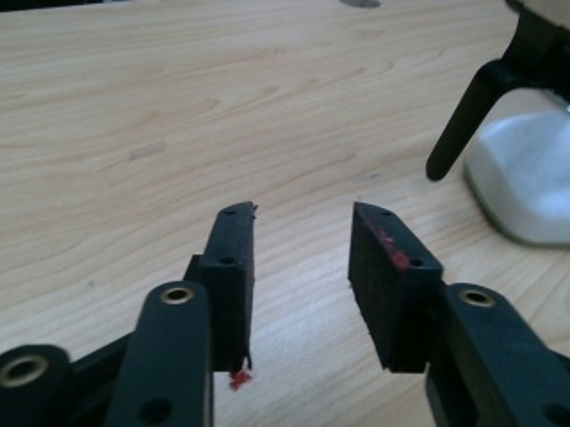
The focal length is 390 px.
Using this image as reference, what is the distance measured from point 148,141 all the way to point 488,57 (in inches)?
12.72

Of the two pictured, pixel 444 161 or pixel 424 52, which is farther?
pixel 424 52

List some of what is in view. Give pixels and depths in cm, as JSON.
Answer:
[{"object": "jar", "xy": [556, 178], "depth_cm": 18.3}]

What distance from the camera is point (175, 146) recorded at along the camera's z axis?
0.741 feet

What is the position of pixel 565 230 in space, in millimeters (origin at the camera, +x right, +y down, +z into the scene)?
(129, 8, 184)

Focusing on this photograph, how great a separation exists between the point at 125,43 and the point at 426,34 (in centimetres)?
29.4

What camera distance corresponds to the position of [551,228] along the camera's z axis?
183 mm

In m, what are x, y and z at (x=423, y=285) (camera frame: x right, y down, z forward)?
(0.026, 0.014, 0.074)

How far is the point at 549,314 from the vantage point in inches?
6.54

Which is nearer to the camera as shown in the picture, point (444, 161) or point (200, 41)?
point (444, 161)

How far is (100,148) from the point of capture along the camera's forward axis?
21.9 centimetres

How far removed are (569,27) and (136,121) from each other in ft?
0.717

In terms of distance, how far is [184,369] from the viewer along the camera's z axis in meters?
0.052

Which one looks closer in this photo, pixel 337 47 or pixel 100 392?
pixel 100 392

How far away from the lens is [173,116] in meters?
0.250

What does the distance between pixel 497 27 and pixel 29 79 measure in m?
0.462

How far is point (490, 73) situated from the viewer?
0.533 feet

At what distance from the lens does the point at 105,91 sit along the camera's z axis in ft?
0.867
